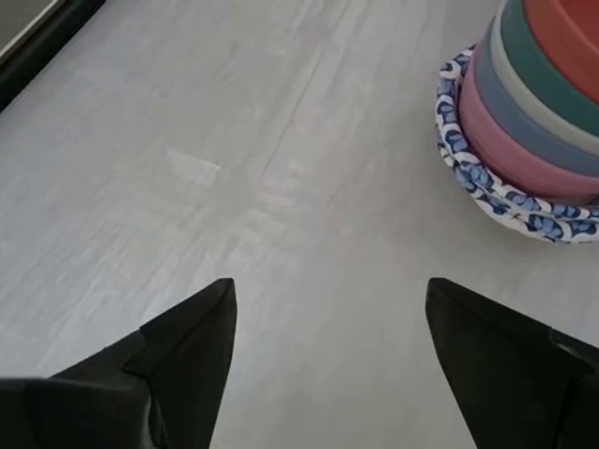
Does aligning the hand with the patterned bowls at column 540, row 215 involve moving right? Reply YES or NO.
YES
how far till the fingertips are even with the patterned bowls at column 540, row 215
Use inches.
around 4.5 in
